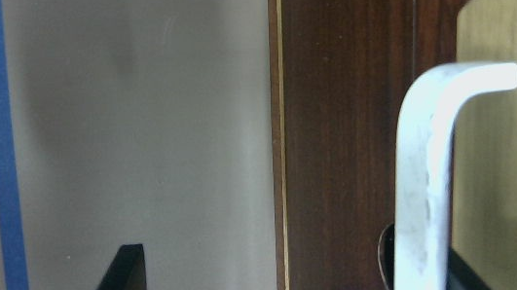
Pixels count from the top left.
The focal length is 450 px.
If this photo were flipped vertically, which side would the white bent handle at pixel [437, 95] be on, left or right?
right
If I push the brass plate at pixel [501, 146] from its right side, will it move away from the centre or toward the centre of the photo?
toward the centre
